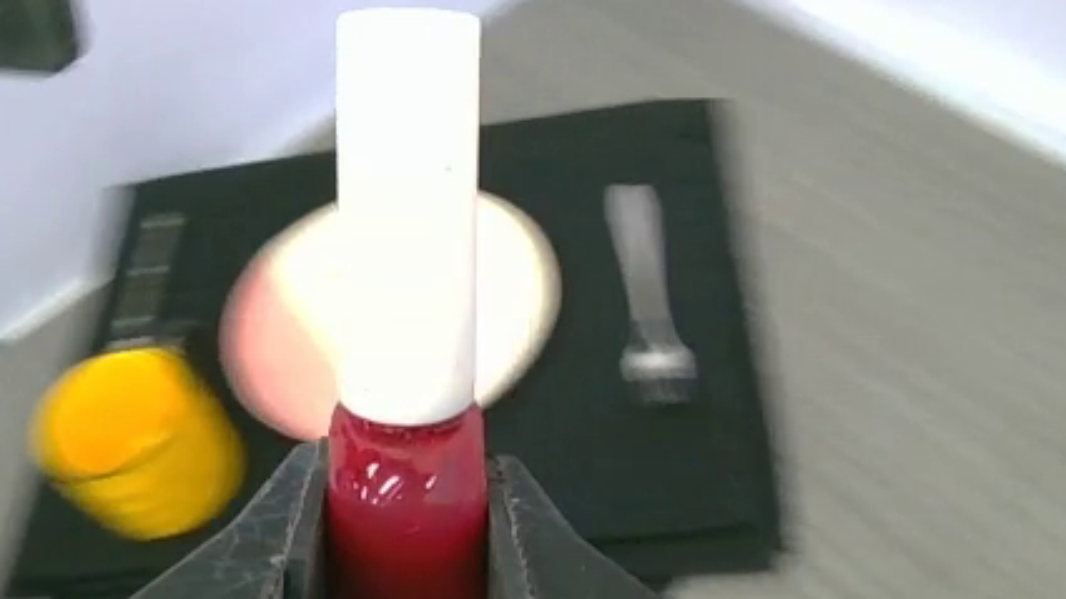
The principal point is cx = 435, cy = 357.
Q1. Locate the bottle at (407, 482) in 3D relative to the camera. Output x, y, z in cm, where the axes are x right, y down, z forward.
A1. (-0.3, 1.4, 11.1)

